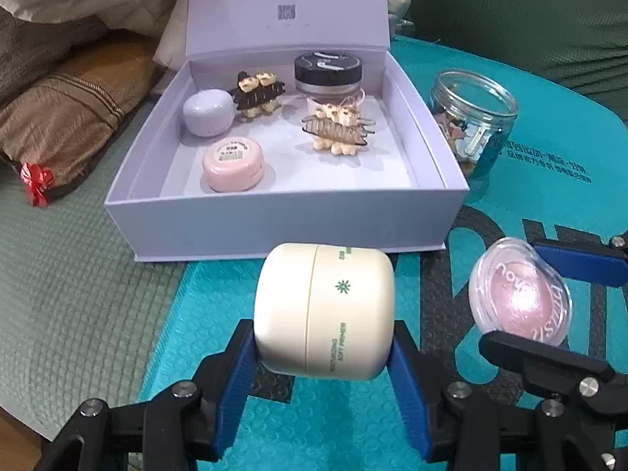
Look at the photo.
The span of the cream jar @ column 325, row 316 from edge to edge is 0.05 m.
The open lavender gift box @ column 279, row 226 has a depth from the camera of 0.20 m.
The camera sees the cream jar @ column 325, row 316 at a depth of 0.11 m.
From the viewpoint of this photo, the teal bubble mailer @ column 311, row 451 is 0.16 m away.
